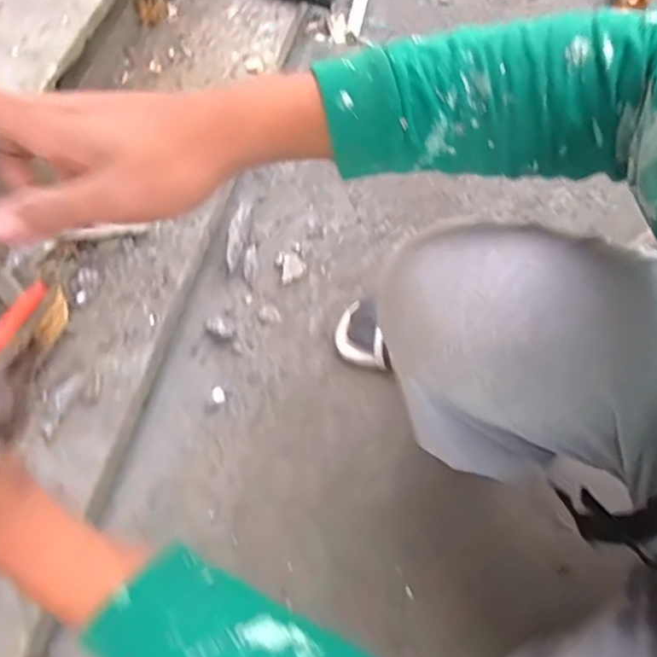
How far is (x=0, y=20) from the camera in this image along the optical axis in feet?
2.871

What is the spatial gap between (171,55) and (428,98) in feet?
2.878

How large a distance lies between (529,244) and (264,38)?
88.0 centimetres

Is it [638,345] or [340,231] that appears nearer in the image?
[638,345]

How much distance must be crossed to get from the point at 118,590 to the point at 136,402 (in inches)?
19.74

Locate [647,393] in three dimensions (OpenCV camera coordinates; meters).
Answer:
(0.201, 0.041, 0.356)

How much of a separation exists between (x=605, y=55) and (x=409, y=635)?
646mm

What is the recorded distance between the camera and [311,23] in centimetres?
118.6

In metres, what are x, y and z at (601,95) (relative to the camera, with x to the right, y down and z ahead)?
(0.147, -0.126, 0.305)

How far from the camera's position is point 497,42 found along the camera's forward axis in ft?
1.017

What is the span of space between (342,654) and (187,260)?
0.636 m

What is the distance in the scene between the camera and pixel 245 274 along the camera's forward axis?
0.919m

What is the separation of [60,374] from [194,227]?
0.935ft

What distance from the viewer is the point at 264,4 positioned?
1.080 meters

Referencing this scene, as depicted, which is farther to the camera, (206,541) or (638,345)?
(206,541)

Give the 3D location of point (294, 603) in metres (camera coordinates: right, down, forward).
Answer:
(-0.040, 0.336, 0.710)

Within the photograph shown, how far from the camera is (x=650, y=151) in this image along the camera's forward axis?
29.1cm

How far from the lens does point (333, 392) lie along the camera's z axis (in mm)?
824

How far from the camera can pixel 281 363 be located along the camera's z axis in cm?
85.9

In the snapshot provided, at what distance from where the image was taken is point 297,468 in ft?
2.568

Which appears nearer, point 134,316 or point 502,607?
point 502,607

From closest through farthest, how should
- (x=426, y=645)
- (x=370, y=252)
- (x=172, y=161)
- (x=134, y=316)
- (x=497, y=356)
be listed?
(x=172, y=161)
(x=497, y=356)
(x=426, y=645)
(x=134, y=316)
(x=370, y=252)

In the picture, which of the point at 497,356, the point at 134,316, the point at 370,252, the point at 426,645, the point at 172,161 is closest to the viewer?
the point at 172,161
